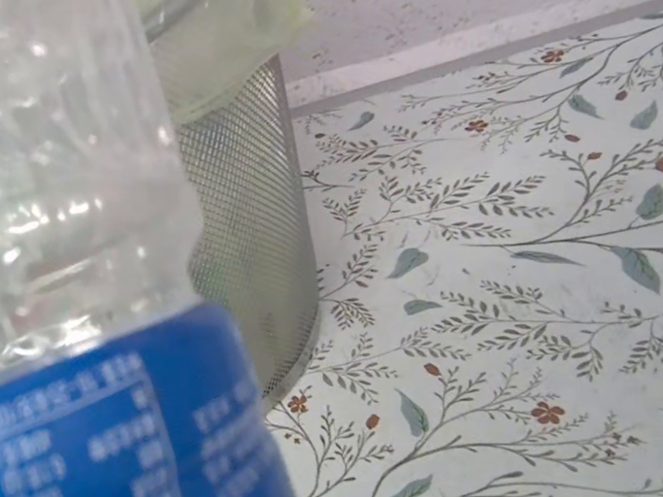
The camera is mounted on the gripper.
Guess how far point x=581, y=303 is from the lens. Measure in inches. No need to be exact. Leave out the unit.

19

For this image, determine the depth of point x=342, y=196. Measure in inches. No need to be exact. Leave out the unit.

23

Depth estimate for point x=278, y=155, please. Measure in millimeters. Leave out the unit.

365

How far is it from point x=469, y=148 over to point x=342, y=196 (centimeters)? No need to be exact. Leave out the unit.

10

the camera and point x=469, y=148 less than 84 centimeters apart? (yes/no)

yes

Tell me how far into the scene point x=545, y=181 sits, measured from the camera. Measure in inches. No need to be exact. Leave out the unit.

22

